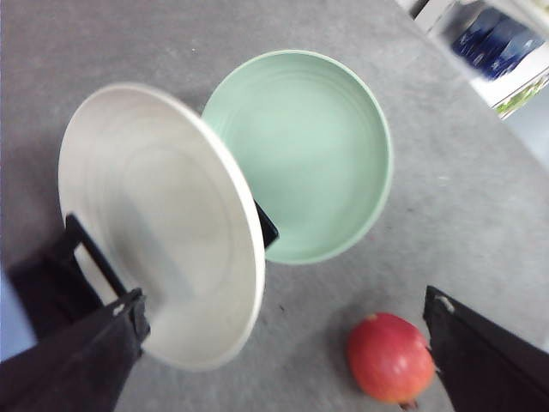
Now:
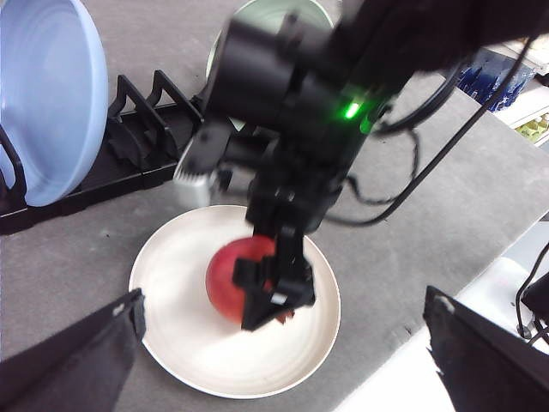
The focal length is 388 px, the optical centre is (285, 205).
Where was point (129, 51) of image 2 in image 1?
[79, 85]
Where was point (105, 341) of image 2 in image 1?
on the gripper
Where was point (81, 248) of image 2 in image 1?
out of view
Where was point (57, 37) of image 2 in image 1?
out of view
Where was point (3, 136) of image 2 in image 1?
out of view
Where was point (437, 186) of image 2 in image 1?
[462, 276]
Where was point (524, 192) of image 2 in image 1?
[546, 266]
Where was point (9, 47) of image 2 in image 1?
out of view
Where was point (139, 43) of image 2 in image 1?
[92, 67]
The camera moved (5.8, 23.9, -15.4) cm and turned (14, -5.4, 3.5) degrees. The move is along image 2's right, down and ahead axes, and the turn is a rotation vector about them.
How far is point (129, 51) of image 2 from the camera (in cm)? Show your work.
In image 1: (79, 85)
Lens distortion: small
With the camera's turn undone = (79, 85) rotated by (-14, 5.4, -3.5) degrees = (127, 197)
Disparity in y = 197 − 51 = 146 px
Pixels from centre = 197 − 205 = -8 px
Depth = (focal length × move down − pixels from centre × move ahead) ÷ disparity = (388 × 23.9 − (-8) × (-15.4)) ÷ 146 = (9273.2 − 123.2) ÷ 146 = 9150 ÷ 146 = 62.7 cm
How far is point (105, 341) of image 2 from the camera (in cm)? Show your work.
In image 1: it moves with the camera, so can't triangulate
Estimated depth ≈ 9.6 cm
